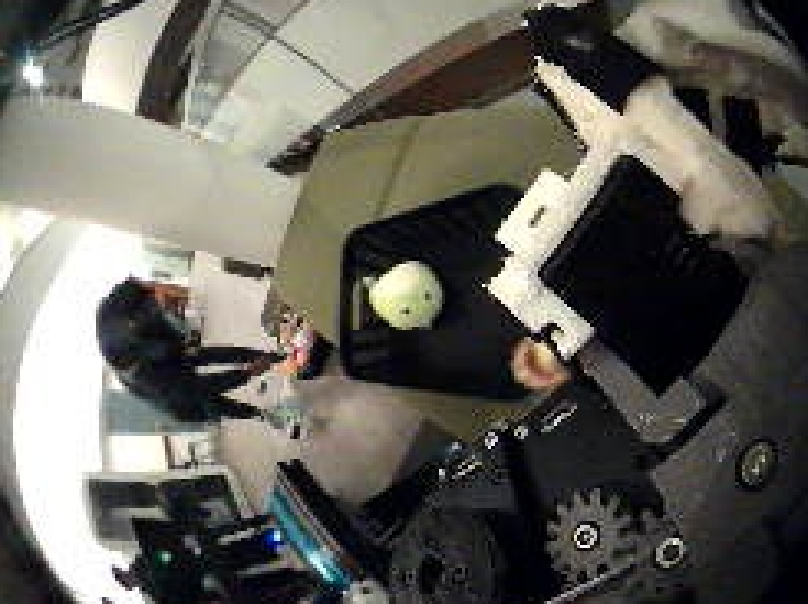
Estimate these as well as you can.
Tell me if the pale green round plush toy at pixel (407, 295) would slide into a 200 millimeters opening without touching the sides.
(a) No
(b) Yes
b
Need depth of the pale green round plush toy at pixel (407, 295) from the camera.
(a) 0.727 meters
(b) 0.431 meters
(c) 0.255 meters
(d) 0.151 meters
b
